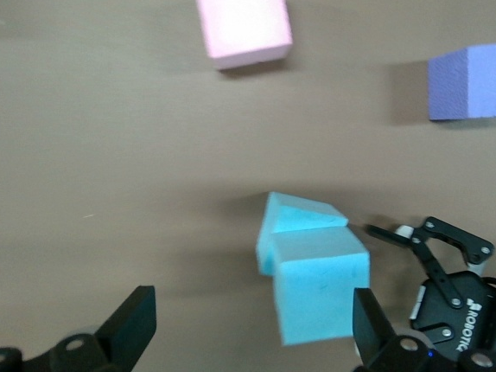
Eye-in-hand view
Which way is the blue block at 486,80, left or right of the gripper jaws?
right
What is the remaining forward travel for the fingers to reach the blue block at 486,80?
~0.115 m
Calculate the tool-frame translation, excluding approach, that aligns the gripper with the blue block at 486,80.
right by 0.179 m, up by 0.124 m
